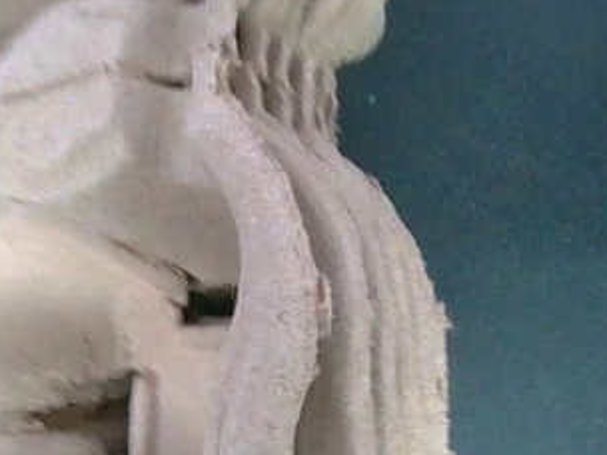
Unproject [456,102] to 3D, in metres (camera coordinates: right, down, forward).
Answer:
(0.040, -0.033, 0.214)

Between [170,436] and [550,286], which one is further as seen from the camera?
[550,286]

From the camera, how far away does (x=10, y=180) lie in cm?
13.2

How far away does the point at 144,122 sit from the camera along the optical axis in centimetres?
12.6

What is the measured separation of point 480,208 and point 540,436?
62 millimetres

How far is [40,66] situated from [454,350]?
0.424ft

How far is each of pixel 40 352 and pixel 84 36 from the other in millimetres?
58

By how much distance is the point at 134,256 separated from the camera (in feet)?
0.467

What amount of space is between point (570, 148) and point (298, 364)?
0.143 m

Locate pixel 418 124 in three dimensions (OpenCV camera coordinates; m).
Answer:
(0.030, -0.027, 0.214)

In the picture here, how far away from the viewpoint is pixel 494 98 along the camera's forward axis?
21.4cm

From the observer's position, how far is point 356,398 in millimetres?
105

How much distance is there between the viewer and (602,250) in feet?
0.692

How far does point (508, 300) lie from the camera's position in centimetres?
21.0

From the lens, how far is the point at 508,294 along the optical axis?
210mm
